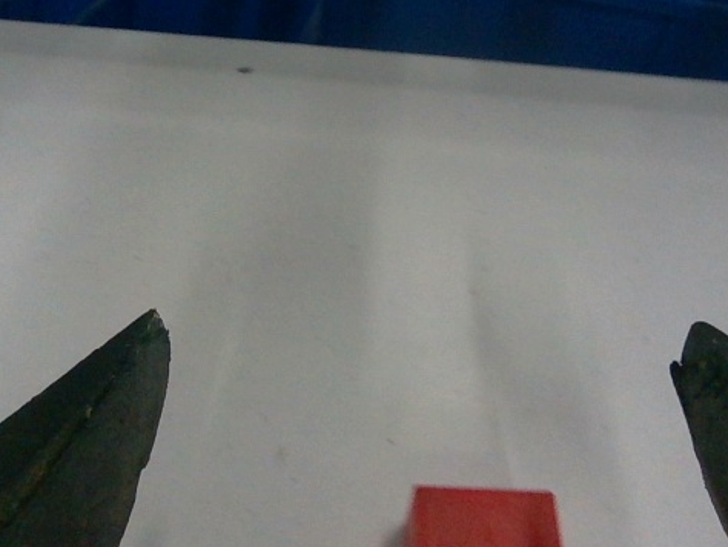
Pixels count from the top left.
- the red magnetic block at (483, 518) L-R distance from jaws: right: 0.015 m
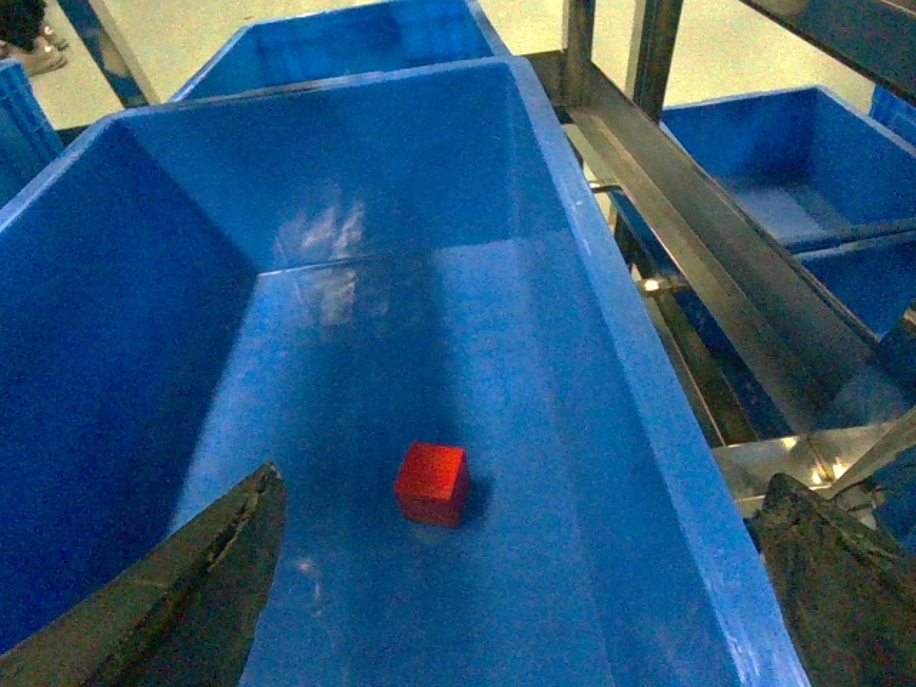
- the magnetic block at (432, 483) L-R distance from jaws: left: 0.035 m
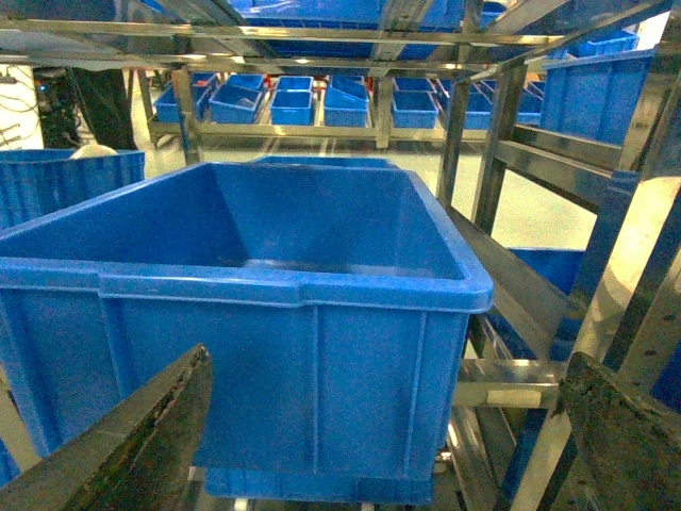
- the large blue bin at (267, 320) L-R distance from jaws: left: 0.064 m
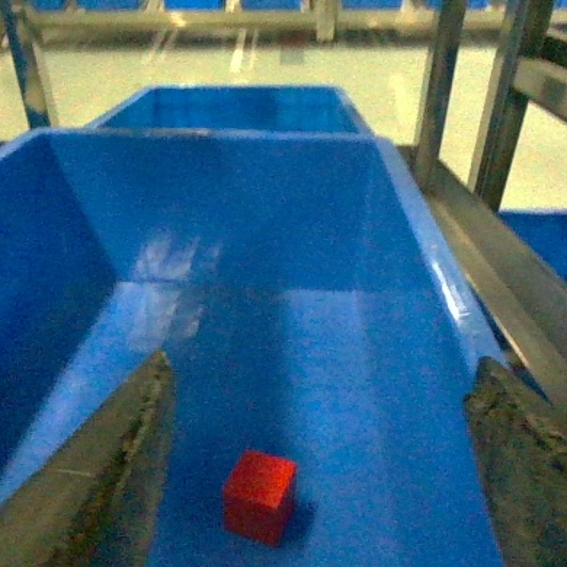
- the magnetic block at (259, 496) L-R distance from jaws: left: 0.018 m
